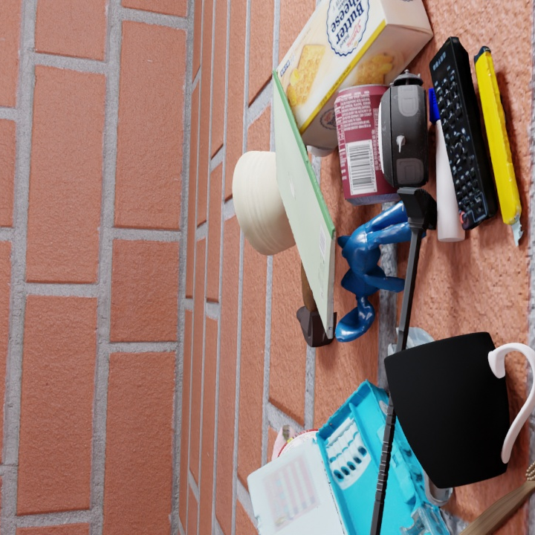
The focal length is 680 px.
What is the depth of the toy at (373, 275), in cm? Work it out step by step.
Edges: (401, 201), (338, 341)
Actual size parallel to the image plane: about 15.7 cm
Apparent size = sqrt((401 - 338)^2 + (341 - 201)^2) = 154 px
Distance = focal length * actual size / apparent size = 680 * 15.7 / 154 = 69.3 cm
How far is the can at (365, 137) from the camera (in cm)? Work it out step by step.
Edges: (358, 86), (371, 204)
Actual size parallel to the image plane: about 12.0 cm
Apparent size = sqrt((371 - 358)^2 + (204 - 86)^2) = 119 px
Distance = focal length * actual size / apparent size = 680 * 12.0 / 119 = 68.6 cm
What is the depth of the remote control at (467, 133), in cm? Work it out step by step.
Edges: (444, 42), (482, 222)
Actual size parallel to the image plane: about 14.8 cm
Apparent size = sqrt((482 - 444)^2 + (222 - 42)^2) = 184 px
Distance = focal length * actual size / apparent size = 680 * 14.8 / 184 = 54.7 cm
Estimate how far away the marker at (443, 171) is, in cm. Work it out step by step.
Edges: (433, 89), (443, 242)
Actual size parallel to the image plane: about 13.1 cm
Apparent size = sqrt((443 - 433)^2 + (242 - 89)^2) = 153 px
Distance = focal length * actual size / apparent size = 680 * 13.1 / 153 = 58.2 cm
